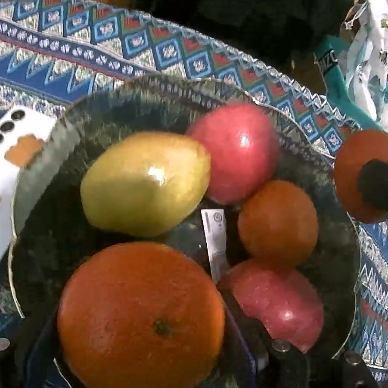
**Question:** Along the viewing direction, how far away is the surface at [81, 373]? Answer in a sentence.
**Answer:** From the lens, the surface at [81, 373] is about 2.6 in away.

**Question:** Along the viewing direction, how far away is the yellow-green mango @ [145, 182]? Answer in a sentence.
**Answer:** From the lens, the yellow-green mango @ [145, 182] is about 5.3 in away.

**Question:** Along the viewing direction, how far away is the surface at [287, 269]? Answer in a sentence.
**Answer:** From the lens, the surface at [287, 269] is about 5.9 in away.

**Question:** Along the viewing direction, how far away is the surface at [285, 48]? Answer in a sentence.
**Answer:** From the lens, the surface at [285, 48] is about 22.0 in away.

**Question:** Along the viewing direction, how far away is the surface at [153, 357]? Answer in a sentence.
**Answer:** From the lens, the surface at [153, 357] is about 2.6 in away.

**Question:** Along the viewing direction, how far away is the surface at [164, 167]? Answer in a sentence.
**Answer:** From the lens, the surface at [164, 167] is about 5.4 in away.

